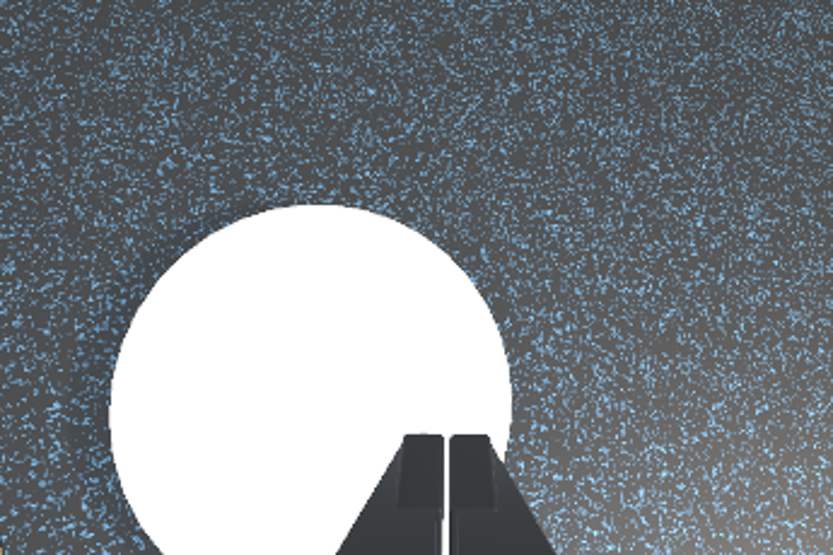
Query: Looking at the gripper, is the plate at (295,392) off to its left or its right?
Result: Left.
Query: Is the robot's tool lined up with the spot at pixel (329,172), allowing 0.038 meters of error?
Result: No.
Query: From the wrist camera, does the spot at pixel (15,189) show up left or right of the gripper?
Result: Left.
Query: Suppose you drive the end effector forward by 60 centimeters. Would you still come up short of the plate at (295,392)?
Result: No.
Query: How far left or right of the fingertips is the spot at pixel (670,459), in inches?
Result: 5.3 inches right.
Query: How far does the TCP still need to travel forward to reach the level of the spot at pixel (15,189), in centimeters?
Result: Approx. 26.6 centimeters.
